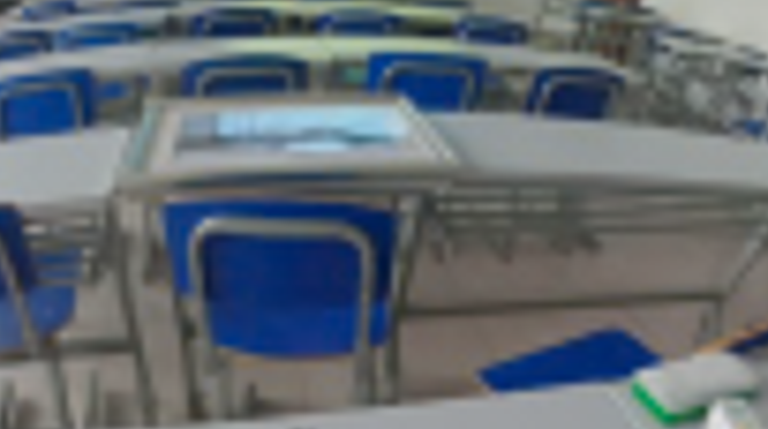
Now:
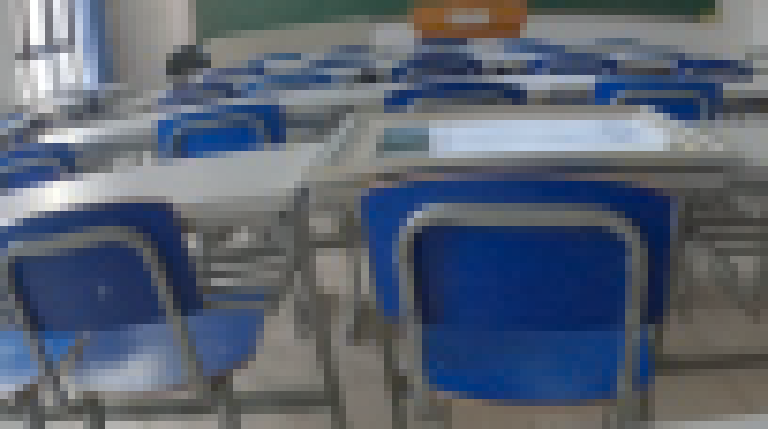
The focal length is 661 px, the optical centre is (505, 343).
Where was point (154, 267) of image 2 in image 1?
[1, 256]
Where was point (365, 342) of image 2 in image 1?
[156, 282]
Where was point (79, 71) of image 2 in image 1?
out of view
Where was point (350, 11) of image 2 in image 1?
out of view
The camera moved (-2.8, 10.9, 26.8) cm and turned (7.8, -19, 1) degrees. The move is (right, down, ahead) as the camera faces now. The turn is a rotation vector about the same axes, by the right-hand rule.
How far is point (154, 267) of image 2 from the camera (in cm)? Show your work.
Match in image 1: (1, 256)
Lens distortion: too large to triangulate
Depth by eye: about 82.7 cm
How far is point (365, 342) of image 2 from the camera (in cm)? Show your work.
Match in image 1: (156, 282)
Lens distortion: too large to triangulate
Depth by eye: about 208.1 cm
